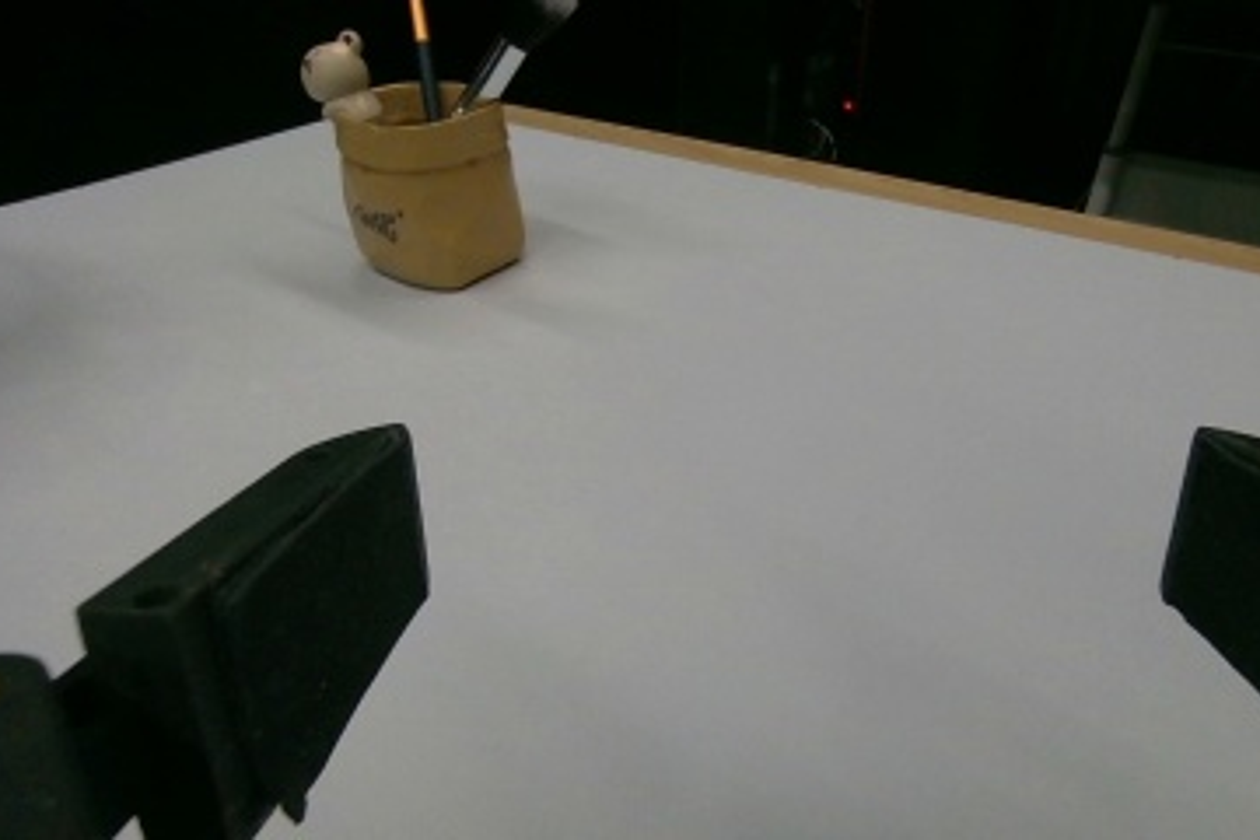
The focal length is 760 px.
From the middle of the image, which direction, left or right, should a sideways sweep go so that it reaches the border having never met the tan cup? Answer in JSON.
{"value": "right"}
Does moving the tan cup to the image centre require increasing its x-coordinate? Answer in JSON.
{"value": "yes"}
